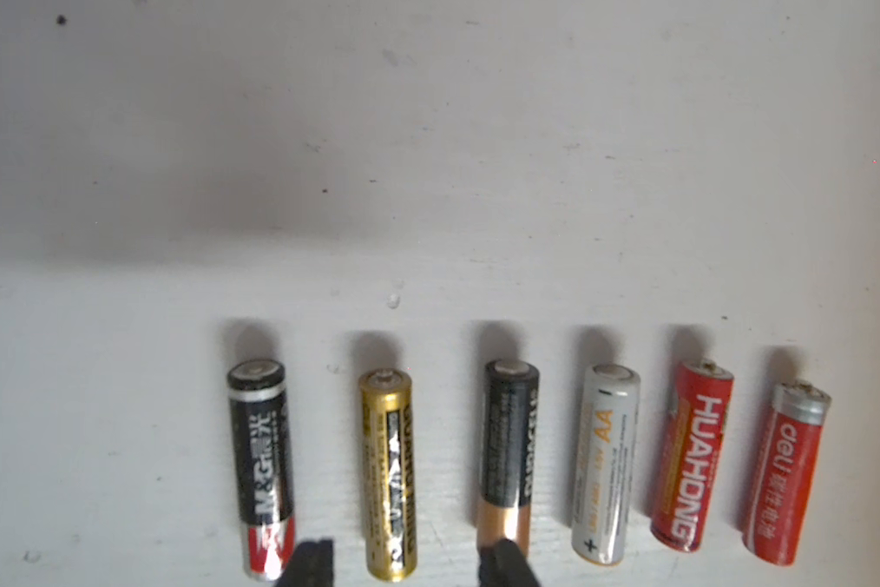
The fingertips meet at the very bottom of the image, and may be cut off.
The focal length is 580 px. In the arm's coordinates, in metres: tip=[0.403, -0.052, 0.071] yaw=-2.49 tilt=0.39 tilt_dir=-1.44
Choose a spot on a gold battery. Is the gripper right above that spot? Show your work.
Gold battery: at (390, 475)
Where the gripper would land: (374, 435)
Error right in the picture ~ 0.004 m
Error up in the picture ~ -0.009 m
Picture right, in the arm's axes = (cos(yaw), sin(yaw)) = (cos(-2.49), sin(-2.49)) = (-0.795, -0.606)
Picture up, in the arm's axes = (-sin(yaw), cos(yaw)) = (0.606, -0.795)
Move = error right * picture right + error up * picture up = 0.004 * (-0.795, -0.606) + (-0.009) * (0.606, -0.795) = (-0.009, 0.005) m
Target = tip + move = (0.403, -0.052) + (-0.009, 0.005) = (0.394, -0.047) m
Length of the move = sqrt((-0.009)**2 + 0.005**2) = 0.010 m
Lined up (within 0.02 m)? 0.010 < 0.02, so yes
